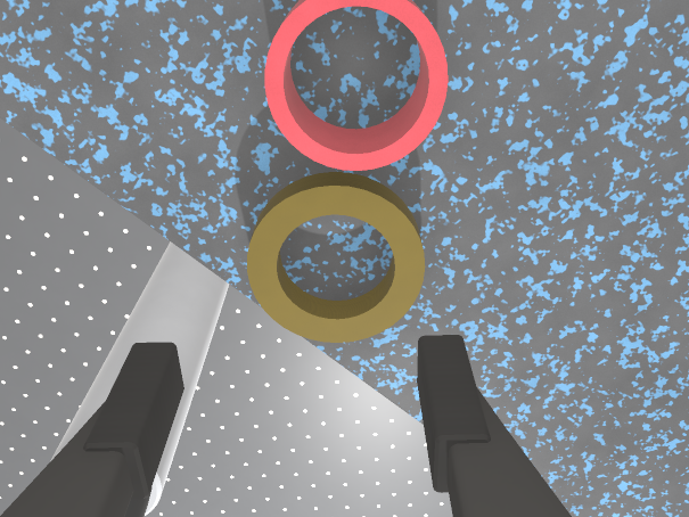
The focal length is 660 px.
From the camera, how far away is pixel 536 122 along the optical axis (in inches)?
15.80

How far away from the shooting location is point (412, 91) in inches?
15.47

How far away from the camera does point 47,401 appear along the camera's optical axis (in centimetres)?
127.1

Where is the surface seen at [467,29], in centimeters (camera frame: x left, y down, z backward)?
(-7.0, -13.1, -37.7)

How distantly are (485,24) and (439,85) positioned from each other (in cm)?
6.2

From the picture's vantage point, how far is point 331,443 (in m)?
1.317

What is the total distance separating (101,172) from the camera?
16.43 inches

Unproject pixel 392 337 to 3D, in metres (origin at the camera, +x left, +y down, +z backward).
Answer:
(-0.034, 0.057, -0.474)

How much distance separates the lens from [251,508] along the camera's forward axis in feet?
4.603

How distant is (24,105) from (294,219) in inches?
6.95

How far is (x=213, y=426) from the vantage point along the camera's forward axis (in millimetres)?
1298

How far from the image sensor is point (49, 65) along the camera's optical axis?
1.270ft

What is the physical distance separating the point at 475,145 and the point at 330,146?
9.9 cm

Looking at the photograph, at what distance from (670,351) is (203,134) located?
362mm

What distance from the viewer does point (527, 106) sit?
0.397m

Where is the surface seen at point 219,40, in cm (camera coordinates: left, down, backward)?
(7.2, -12.6, -38.0)
